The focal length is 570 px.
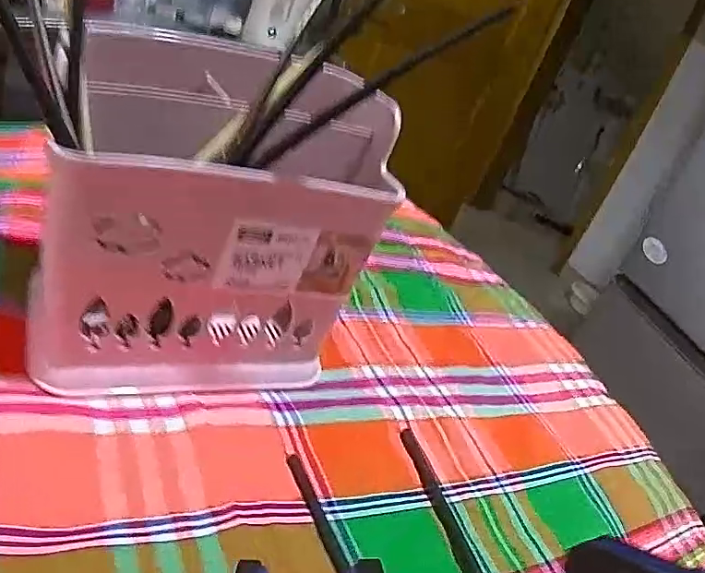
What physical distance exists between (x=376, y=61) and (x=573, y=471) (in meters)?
1.51

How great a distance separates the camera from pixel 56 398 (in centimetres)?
21.4

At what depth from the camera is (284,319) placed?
0.26m

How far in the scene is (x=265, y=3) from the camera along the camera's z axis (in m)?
1.25

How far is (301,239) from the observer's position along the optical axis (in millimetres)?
233

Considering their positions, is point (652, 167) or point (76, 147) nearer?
point (76, 147)

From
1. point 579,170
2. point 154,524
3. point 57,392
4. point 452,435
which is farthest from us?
point 579,170

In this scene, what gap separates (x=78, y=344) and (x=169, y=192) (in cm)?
7.8

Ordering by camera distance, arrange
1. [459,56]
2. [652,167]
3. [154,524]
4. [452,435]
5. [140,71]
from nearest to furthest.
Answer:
[154,524] → [140,71] → [452,435] → [459,56] → [652,167]

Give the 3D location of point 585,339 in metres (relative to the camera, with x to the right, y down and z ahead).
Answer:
(0.512, 0.094, 1.176)

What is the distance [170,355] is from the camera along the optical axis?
0.24m

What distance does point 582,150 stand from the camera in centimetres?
392.3

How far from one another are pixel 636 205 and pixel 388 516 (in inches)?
117.22

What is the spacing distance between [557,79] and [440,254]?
11.391 ft

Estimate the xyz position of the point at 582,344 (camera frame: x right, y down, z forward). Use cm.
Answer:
(50.8, 10.7, 118.1)

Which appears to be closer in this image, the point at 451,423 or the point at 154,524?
the point at 154,524

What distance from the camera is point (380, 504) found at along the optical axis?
23.3cm

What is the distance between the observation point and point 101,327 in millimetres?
216

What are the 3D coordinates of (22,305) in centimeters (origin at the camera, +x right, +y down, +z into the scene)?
(-16.3, 0.2, 25.0)

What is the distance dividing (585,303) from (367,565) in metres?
2.82

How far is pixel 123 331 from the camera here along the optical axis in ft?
0.74

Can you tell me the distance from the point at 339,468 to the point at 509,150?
3484 millimetres
